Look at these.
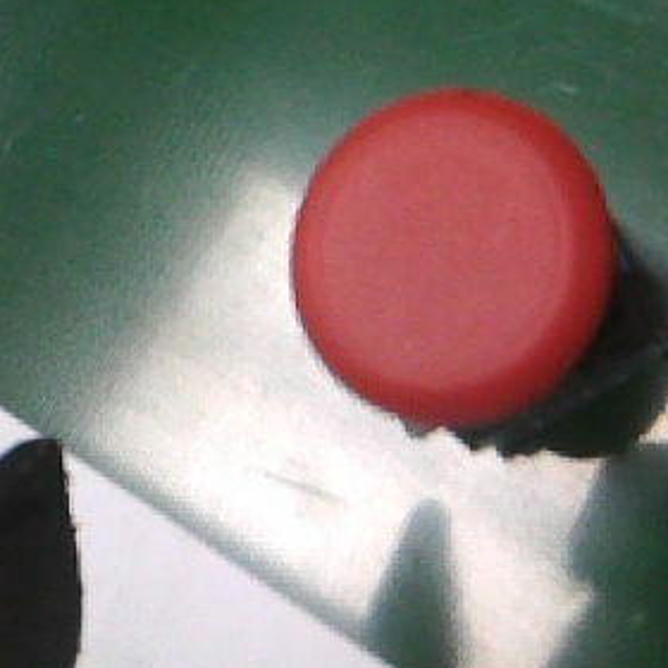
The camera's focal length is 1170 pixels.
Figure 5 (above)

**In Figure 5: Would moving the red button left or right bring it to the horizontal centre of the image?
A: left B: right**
A

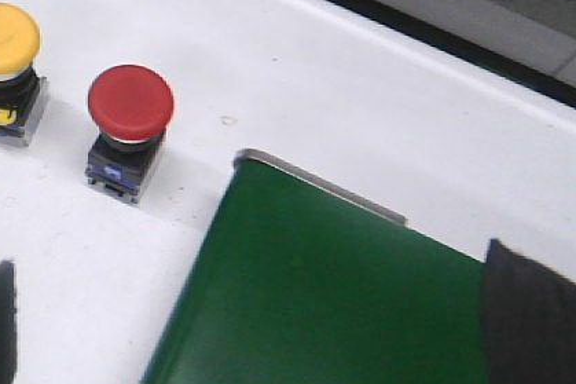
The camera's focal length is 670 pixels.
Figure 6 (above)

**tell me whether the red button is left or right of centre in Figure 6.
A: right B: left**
B

